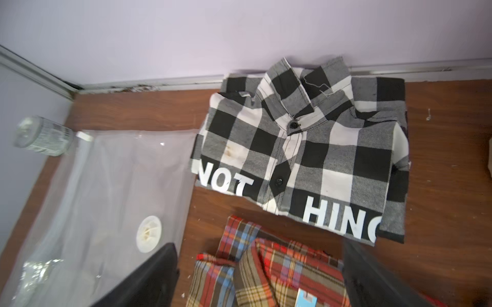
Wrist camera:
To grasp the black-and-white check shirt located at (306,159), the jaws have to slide right.
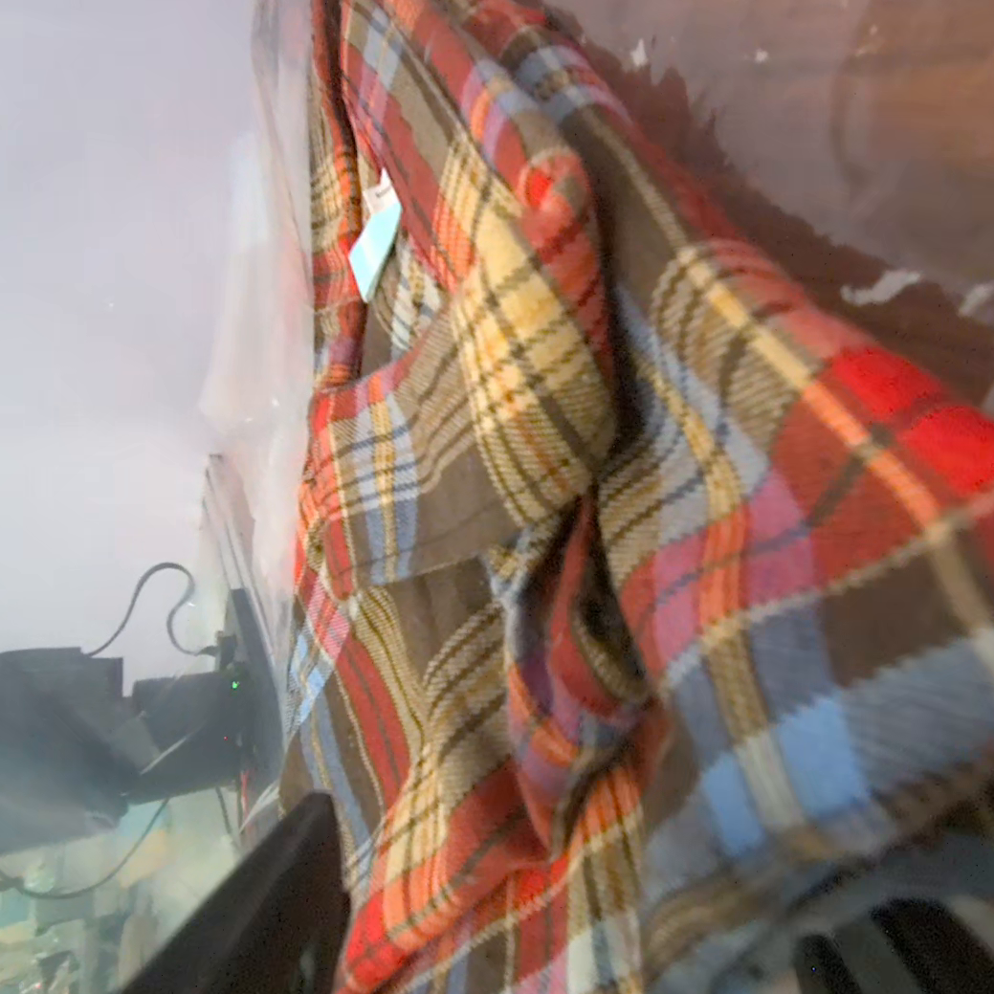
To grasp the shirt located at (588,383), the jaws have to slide right.
